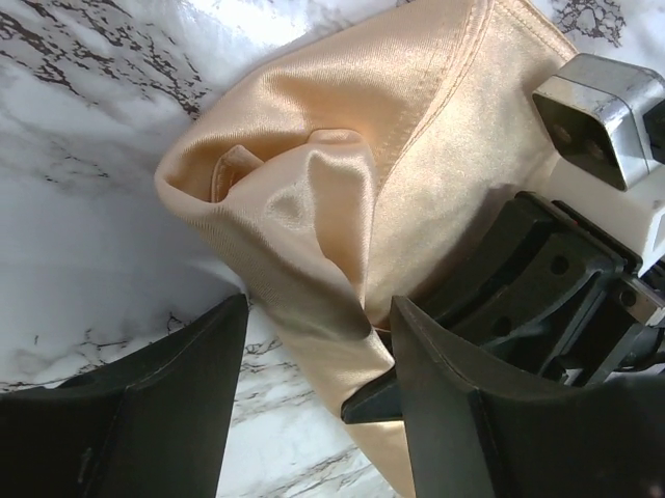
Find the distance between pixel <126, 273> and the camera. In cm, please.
12.3 centimetres.
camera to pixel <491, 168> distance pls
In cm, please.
18.9 centimetres.
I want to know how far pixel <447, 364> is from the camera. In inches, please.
3.3 inches.
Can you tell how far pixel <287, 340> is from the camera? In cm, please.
16.4 centimetres.
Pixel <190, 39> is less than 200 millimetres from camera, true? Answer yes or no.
Yes.
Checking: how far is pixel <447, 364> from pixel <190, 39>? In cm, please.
9.9 centimetres.
